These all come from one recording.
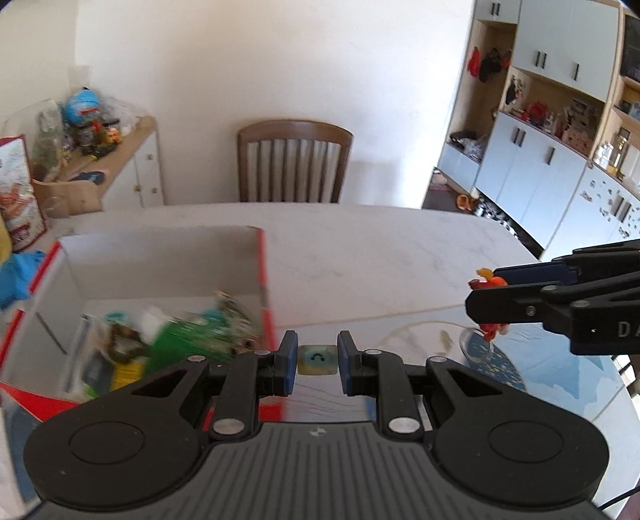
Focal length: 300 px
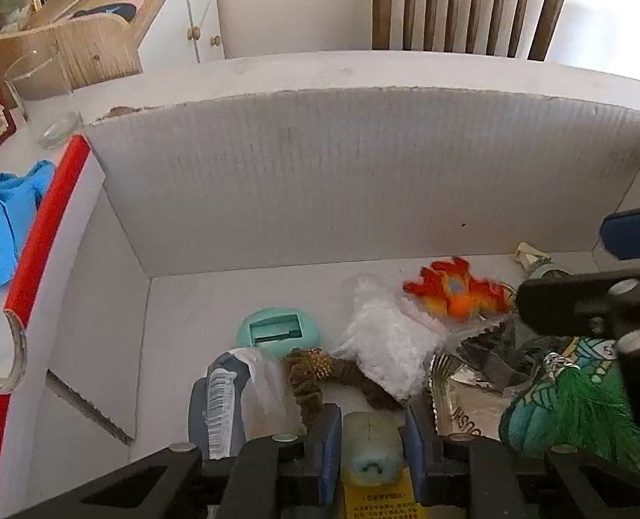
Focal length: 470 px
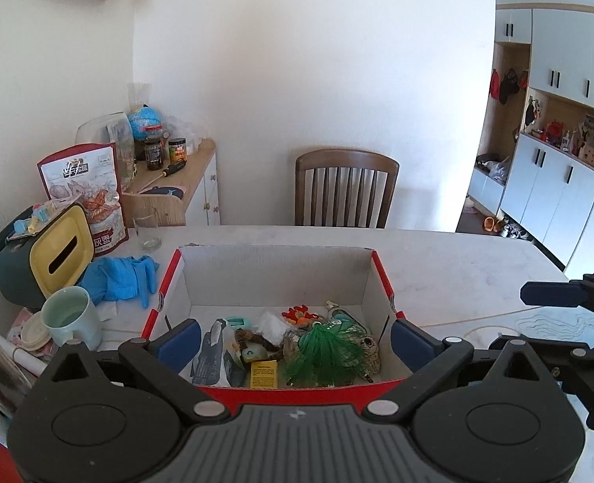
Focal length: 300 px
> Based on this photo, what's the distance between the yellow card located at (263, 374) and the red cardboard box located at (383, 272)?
It comes to 200mm.
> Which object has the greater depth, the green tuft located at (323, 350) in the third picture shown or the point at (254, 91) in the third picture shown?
I think the point at (254, 91) in the third picture shown.
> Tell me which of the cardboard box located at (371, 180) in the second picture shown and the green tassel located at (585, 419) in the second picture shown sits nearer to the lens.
The green tassel is the nearer one.
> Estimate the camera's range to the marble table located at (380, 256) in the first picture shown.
519mm or so.
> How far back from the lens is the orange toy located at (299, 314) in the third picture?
Estimated at 430mm.
